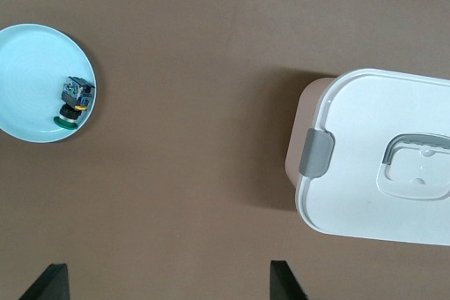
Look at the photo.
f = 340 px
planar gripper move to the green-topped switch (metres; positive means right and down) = -0.173, -0.090
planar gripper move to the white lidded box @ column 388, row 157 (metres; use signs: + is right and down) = +0.278, -0.010
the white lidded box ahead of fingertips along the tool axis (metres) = 0.303
